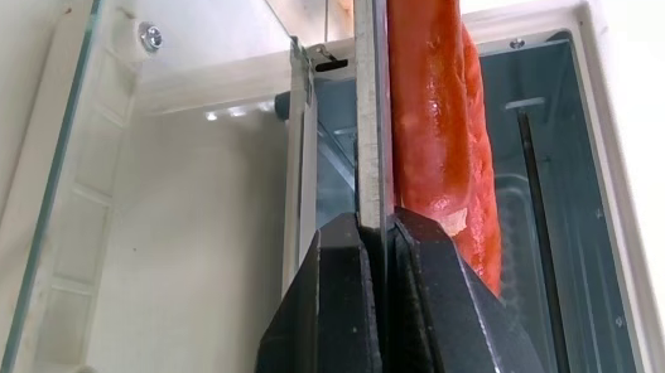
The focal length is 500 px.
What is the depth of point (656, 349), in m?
0.20
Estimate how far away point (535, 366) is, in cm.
6.2
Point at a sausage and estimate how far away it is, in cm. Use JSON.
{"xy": [427, 91], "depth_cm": 10.1}
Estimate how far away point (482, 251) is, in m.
0.12
